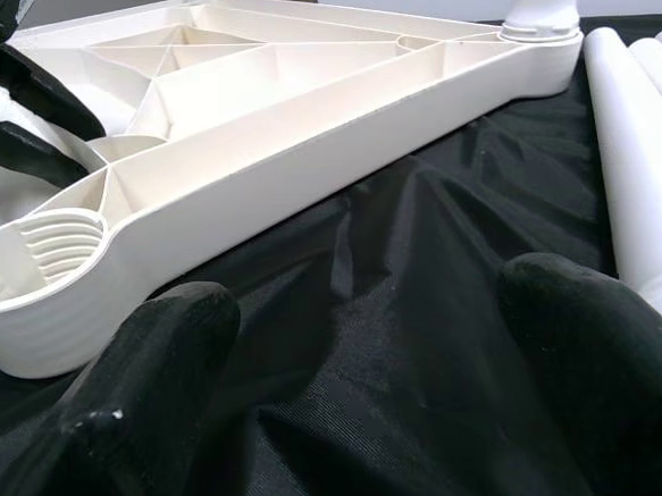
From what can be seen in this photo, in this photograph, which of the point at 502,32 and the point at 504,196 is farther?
the point at 502,32

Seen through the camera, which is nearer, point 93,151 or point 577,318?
point 577,318

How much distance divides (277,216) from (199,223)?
0.122 ft

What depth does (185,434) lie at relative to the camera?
0.07 m

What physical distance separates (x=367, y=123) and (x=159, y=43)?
313mm

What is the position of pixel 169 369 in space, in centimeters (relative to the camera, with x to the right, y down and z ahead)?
(-2.4, 1.8, 6.9)

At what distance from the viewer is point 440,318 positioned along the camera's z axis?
0.14 meters

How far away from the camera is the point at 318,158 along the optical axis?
0.584 feet

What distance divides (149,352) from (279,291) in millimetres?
91

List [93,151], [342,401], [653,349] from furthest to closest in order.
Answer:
1. [93,151]
2. [342,401]
3. [653,349]

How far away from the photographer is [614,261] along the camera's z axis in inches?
6.27

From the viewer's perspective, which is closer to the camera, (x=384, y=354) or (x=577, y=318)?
(x=577, y=318)

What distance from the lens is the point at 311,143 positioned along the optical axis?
0.17 m

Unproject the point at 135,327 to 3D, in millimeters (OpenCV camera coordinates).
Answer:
(-31, 13, 73)

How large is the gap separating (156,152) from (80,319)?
0.243 ft

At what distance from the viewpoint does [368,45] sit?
29.3 centimetres

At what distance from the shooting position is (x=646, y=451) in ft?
0.20

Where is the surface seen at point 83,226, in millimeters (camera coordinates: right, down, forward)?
(-78, -7, 144)

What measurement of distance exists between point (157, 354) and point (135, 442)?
0.042ft

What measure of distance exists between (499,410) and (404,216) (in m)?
0.09

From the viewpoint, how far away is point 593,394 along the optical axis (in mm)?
70

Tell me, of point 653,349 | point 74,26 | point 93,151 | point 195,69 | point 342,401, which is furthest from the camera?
point 74,26

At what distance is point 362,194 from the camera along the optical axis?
8.13 inches
